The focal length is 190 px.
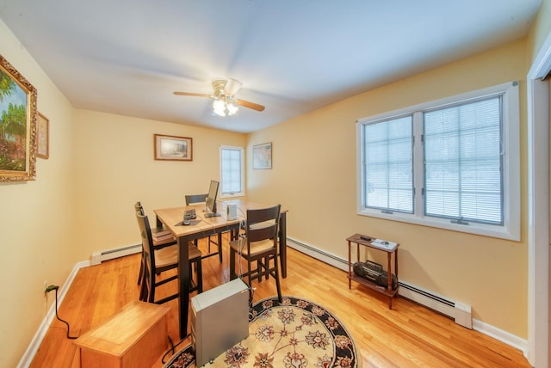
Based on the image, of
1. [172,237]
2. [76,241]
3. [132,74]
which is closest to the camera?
[132,74]

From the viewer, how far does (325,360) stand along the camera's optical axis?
4.33ft

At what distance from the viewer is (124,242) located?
3014 mm

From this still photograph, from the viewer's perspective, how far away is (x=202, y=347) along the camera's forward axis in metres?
1.26

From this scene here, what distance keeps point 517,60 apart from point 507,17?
406mm

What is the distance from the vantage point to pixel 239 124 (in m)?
3.57

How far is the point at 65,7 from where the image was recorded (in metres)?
1.06

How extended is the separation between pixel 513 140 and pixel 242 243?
2.40m

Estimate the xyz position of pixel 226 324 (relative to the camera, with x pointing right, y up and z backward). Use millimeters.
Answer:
(-357, -1033, -1360)

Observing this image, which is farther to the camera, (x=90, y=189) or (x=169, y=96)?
(x=90, y=189)

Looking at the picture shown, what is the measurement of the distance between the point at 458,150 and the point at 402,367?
5.92ft

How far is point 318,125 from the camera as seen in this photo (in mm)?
2828

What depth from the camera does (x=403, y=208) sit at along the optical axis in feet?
6.77

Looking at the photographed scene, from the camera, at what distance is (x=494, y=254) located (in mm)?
1491

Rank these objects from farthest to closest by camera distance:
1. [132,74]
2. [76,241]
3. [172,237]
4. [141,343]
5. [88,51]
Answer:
1. [76,241]
2. [172,237]
3. [132,74]
4. [88,51]
5. [141,343]

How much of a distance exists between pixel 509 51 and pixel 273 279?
3001 millimetres

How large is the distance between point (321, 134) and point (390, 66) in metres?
1.19

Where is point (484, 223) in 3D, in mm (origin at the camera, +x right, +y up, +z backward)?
(1783, -335, -1583)

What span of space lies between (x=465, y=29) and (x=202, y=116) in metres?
3.06

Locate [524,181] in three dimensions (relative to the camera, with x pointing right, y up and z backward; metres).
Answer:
(1.82, 0.02, -1.36)

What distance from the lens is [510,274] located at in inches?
56.5

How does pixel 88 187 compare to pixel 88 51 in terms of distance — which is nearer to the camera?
pixel 88 51

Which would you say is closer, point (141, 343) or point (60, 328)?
point (141, 343)
